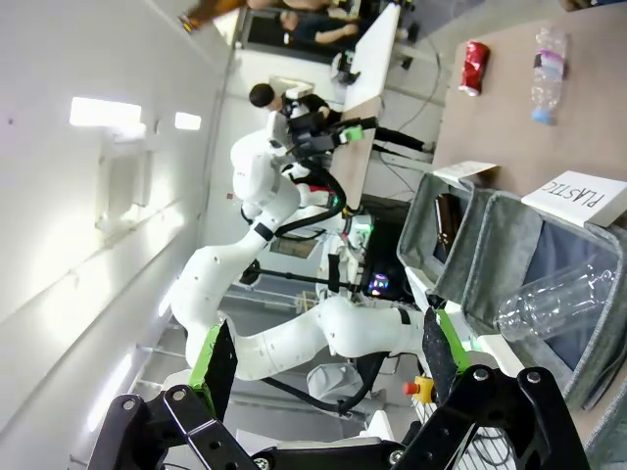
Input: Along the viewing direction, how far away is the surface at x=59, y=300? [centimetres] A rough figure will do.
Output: about 189 cm
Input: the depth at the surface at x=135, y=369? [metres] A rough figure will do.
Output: about 3.16 m
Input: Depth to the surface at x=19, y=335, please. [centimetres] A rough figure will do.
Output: about 145 cm
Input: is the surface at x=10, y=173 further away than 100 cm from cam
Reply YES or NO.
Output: YES
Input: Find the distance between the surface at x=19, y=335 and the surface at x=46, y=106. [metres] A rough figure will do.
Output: about 1.29 m
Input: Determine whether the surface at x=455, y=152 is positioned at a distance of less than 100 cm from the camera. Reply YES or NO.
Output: YES
